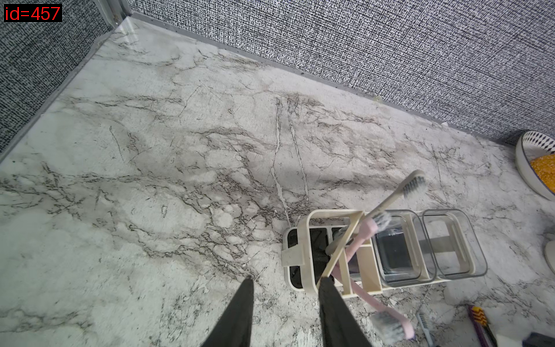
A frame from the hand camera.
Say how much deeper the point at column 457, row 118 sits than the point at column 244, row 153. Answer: Approximately 0.189 m.
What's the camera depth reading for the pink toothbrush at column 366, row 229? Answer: Approximately 0.130 m.
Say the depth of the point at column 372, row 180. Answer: Approximately 0.375 m.
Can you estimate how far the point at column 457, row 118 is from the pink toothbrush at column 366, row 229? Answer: Approximately 0.597 m.
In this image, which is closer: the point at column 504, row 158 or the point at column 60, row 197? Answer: The point at column 60, row 197.
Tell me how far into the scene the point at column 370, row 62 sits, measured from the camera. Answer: Approximately 0.443 m.
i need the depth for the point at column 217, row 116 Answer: Approximately 0.350 m.
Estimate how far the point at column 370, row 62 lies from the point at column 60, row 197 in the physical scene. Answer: Approximately 0.586 m.
